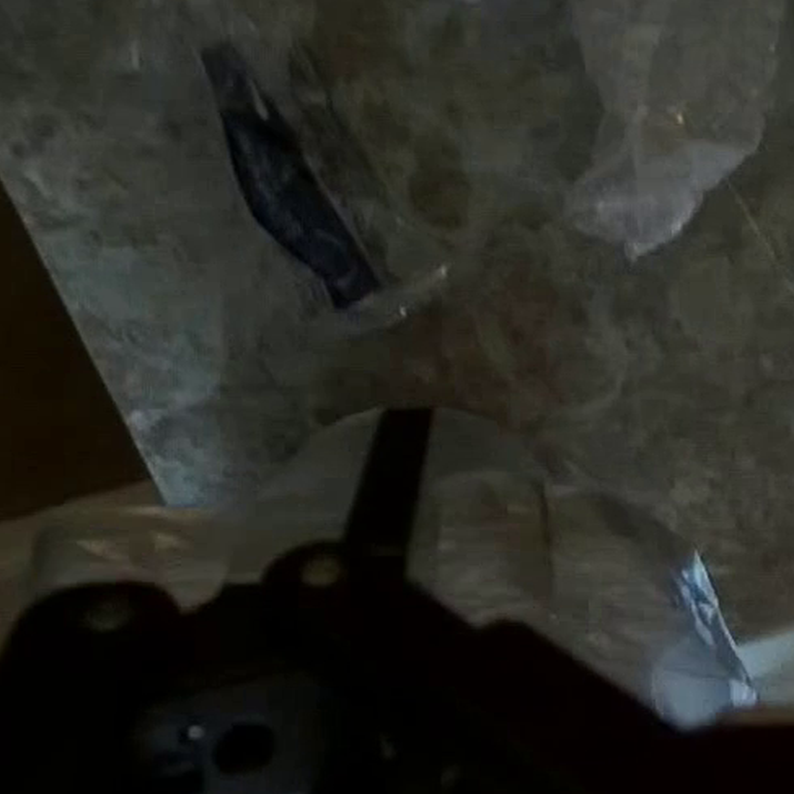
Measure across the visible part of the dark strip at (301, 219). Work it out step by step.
Real size ≈ 11.8 cm
Edge pixels: (202, 58), (357, 310)
Apparent size = √((357 - 202)² + (310 - 58)²) = 296 px
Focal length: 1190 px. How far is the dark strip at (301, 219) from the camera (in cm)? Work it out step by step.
Depth = focal length × real size / apparent size = 1190 × 11.8 / 296 = 47.4 cm
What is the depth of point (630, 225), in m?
0.55
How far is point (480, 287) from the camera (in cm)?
56.7
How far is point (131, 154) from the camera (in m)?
0.53
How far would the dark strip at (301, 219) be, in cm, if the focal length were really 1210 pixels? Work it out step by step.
Depth = focal length × real size / apparent size = 1210 × 11.8 / 296 = 48.2 cm
